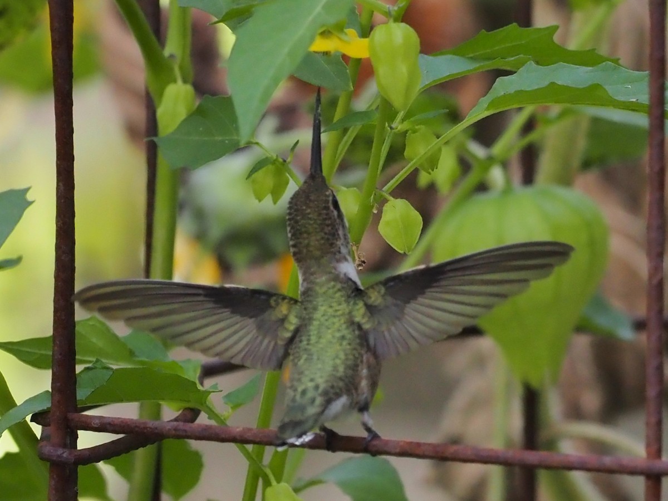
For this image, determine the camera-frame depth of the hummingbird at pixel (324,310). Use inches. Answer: 10.0 in
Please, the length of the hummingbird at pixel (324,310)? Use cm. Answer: 10.3 cm
